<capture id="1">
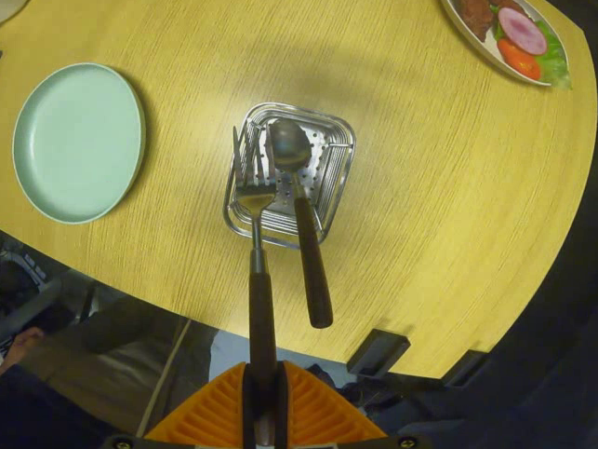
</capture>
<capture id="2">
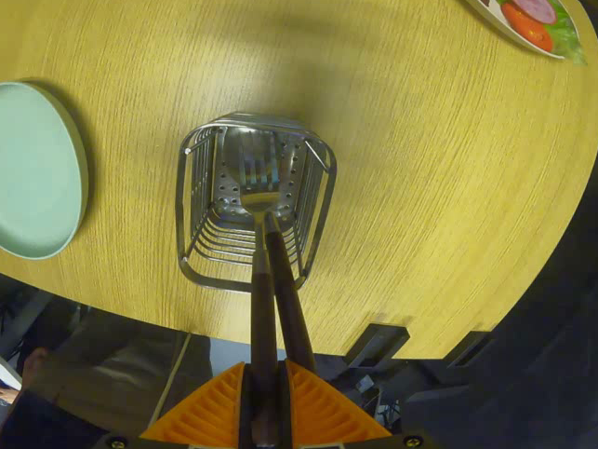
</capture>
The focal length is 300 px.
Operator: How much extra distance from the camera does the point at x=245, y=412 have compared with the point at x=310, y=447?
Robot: ~24mm
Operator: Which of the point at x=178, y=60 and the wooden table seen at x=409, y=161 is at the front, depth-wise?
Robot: the point at x=178, y=60
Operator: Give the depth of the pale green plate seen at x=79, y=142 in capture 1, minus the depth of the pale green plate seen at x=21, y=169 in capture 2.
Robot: 63mm
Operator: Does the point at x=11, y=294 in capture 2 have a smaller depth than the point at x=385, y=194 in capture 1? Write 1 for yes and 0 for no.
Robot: 0
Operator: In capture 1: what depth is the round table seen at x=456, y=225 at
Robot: ~309mm
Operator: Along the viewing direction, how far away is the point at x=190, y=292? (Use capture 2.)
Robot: ~296mm
